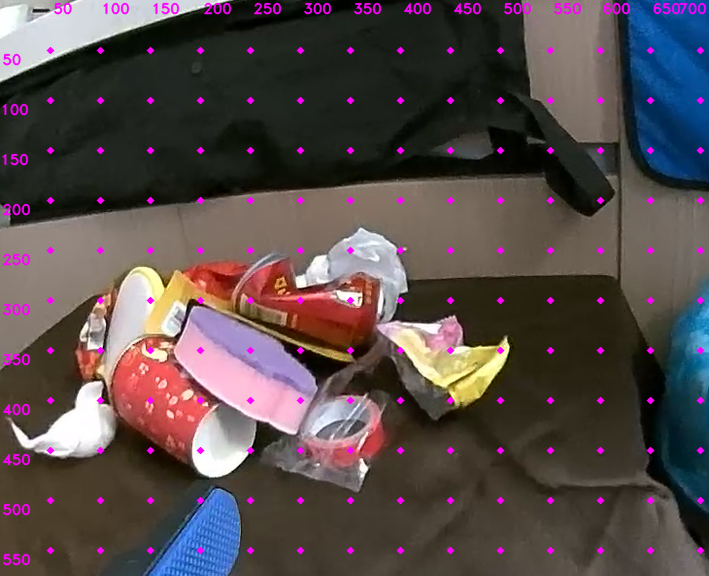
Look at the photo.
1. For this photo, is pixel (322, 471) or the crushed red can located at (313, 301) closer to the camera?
Pixel (322, 471), it seems.
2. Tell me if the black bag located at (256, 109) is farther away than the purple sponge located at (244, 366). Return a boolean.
True
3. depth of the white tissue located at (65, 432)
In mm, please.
I'd estimate 360 mm.
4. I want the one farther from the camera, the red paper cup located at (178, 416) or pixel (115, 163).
Looks like pixel (115, 163).
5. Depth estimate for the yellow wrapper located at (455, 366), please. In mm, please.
Looks like 337 mm.
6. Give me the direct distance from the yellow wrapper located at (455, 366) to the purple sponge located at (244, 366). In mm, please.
Somewhere around 119 mm.
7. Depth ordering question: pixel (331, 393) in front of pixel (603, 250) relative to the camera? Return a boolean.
True
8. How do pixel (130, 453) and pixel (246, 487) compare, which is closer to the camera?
It's pixel (246, 487).
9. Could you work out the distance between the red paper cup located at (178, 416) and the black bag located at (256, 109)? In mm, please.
The distance is about 302 mm.
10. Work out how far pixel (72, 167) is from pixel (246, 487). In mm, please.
Straight line: 471 mm.
